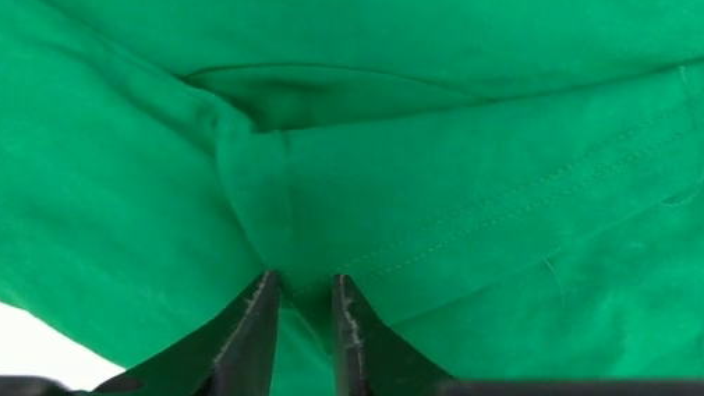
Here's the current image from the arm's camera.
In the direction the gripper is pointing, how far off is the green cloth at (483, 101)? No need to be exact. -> 58 millimetres.
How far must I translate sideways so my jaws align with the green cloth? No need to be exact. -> Right by 55 millimetres.
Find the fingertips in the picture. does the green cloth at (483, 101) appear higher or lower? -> Higher.
